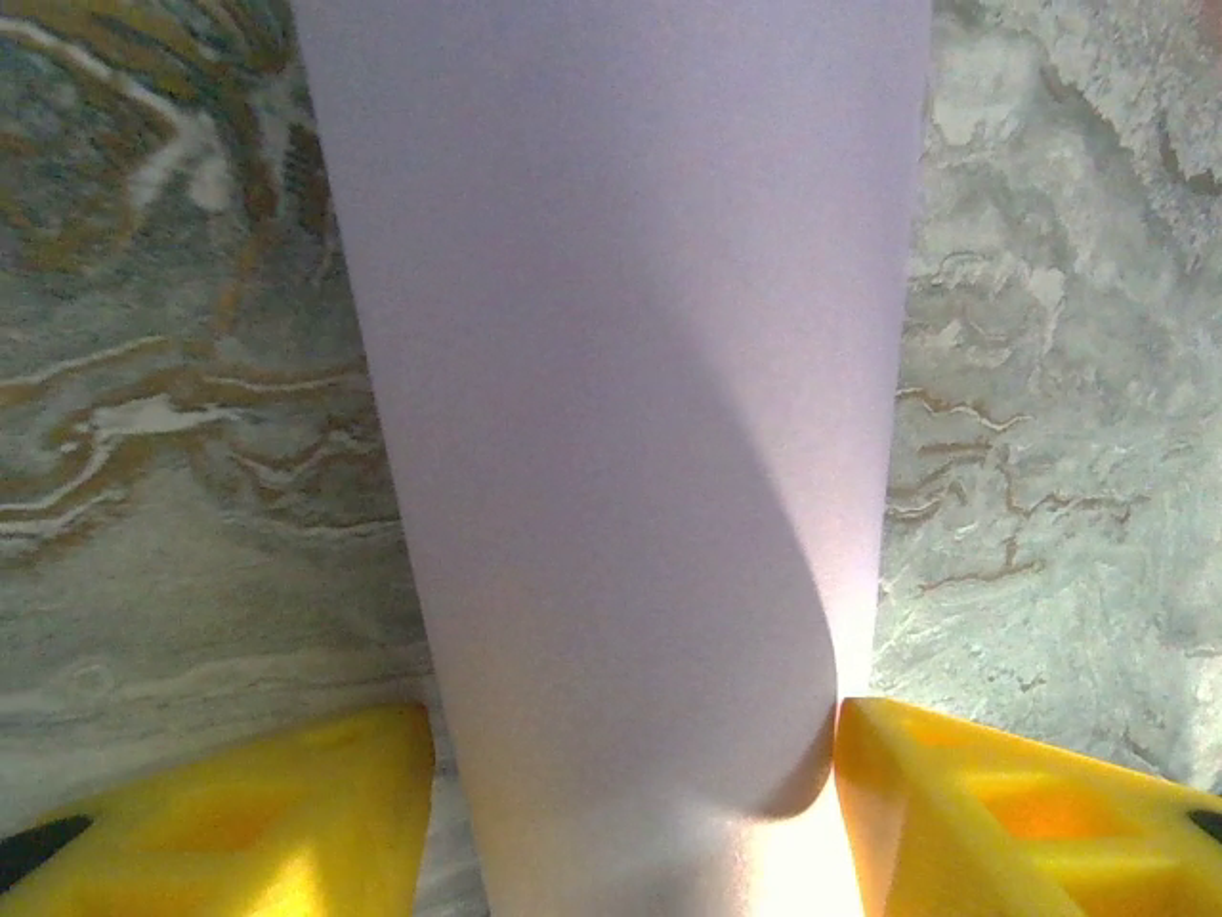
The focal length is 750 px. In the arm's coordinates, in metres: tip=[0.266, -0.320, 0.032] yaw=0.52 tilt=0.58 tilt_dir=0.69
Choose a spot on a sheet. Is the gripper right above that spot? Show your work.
Sheet: pixel (611, 421)
Where the gripper would land: (631, 741)
Gap right in the image ≈ -0.002 m
Gap up in the image ≈ 0.041 m
Image right, in the arm's axes = (cos(yaw), sin(yaw)) = (cos(0.52), sin(0.52)) = (0.868, 0.497)
Image up, in the arm's axes = (-sin(yaw), cos(yaw)) = (-0.497, 0.868)
Move = gap right * image right + gap up * image up = -0.002 * (0.868, 0.497) + 0.041 * (-0.497, 0.868) = (-0.022, 0.035) m
New position = tip + move = (0.266, -0.320) + (-0.022, 0.035) = (0.244, -0.285) m
Length of the move = sqrt((-0.022)^2 + 0.035^2) = 0.041 m
Lined up (within 0.02 m)? 0.041 >= 0.02, so no
